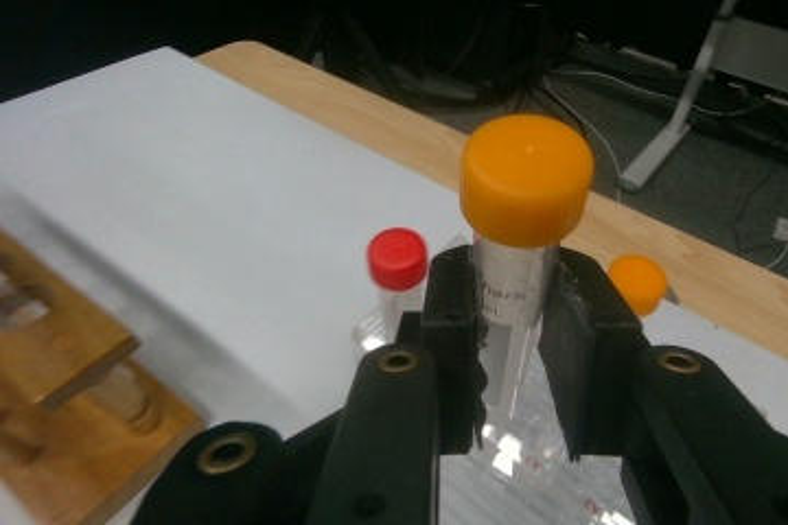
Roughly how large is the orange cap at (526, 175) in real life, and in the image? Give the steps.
True span ≈ 1.8 cm
Edges: (521, 246), (531, 116)
Apparent span = √((531 - 521)² + (246 - 116)²) = 130 px
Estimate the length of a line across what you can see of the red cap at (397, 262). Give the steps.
True span ≈ 2.1 cm
Edges: (397, 228), (397, 289)
Apparent span = 289 - 228 = 61 px
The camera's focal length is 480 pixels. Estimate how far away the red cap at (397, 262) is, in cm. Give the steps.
Depth = focal length × true span / apparent span = 480 × 2.1 / 61 = 16.5 cm
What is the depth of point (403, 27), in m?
1.459
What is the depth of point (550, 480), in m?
0.170
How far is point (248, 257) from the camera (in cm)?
32.3
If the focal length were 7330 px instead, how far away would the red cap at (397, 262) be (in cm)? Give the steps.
Depth = focal length × true span / apparent span = 7330 × 2.1 / 61 = 252.3 cm
